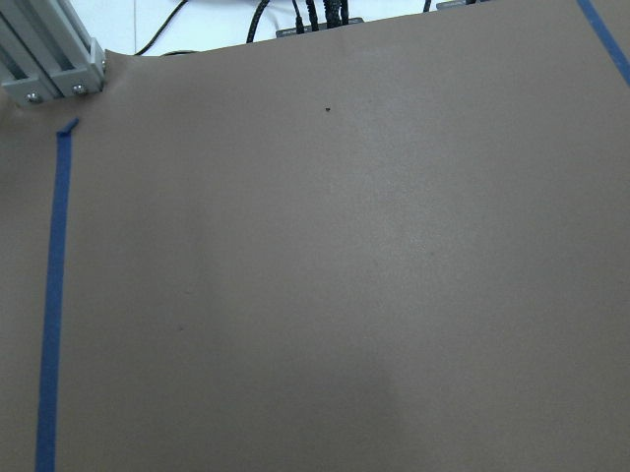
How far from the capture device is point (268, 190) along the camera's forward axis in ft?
0.98

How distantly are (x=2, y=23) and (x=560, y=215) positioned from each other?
14.34 inches

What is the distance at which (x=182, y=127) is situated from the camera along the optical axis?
12.73 inches

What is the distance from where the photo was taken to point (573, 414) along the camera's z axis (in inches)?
9.09

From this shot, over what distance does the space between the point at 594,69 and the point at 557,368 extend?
0.22m

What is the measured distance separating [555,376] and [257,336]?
161 millimetres

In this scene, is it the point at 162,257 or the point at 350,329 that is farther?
the point at 162,257

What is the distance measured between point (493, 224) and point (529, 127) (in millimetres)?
82

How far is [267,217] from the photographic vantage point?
289mm

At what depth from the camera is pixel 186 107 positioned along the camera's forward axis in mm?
331

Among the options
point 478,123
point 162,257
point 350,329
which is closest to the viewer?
point 350,329

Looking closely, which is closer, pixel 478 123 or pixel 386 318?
pixel 386 318

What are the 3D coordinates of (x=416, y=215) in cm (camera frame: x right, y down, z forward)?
(6.3, -1.2, 28.4)

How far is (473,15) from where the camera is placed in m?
0.36

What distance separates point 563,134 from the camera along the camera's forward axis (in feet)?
1.00

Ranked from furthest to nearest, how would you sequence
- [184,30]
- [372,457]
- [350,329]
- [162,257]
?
[184,30], [162,257], [350,329], [372,457]

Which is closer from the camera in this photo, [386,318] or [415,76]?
[386,318]

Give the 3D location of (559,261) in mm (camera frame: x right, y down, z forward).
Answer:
(143, 16, 267)

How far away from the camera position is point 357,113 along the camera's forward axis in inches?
12.67

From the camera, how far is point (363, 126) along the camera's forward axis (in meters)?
0.32

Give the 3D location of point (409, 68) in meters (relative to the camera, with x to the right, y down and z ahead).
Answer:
(0.070, -0.123, 0.338)

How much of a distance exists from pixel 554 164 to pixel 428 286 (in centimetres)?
12.2

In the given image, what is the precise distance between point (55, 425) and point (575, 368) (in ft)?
0.91
